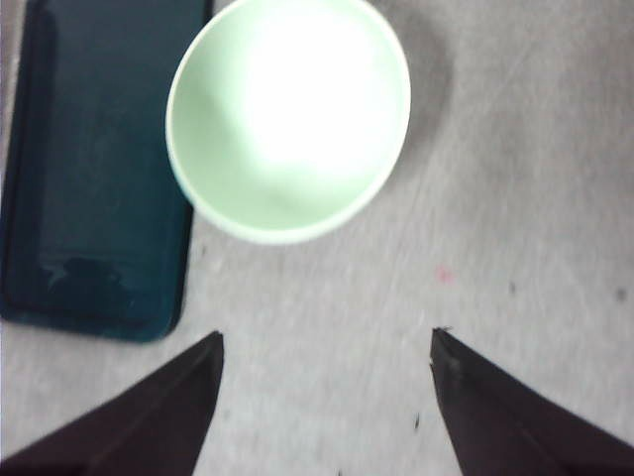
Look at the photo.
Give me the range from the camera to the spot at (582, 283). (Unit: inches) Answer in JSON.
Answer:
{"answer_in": 9.6}
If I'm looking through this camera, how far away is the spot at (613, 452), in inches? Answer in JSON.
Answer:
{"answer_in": 2.7}
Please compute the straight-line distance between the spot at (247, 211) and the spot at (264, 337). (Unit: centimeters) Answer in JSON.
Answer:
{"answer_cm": 8.6}
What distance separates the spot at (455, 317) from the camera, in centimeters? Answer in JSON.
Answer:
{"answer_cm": 26.0}
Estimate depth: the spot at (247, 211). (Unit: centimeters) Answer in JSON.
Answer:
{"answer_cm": 25.9}
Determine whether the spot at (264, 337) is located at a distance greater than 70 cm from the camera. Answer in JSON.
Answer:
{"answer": false}
